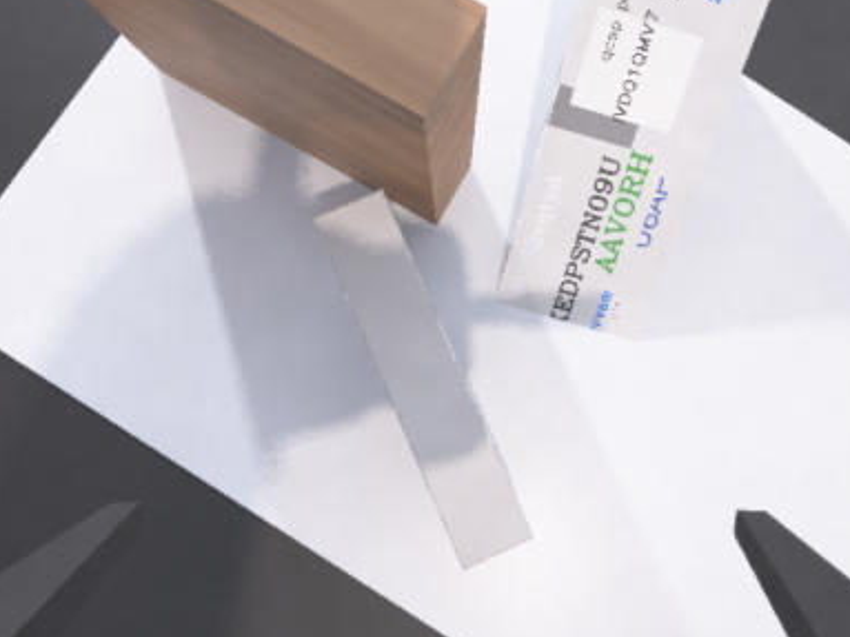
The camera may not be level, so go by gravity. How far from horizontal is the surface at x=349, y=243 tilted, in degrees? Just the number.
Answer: 0
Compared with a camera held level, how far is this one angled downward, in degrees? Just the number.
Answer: 86
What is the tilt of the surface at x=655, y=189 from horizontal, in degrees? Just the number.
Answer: 25
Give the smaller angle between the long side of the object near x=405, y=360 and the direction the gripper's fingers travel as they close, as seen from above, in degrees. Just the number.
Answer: 66
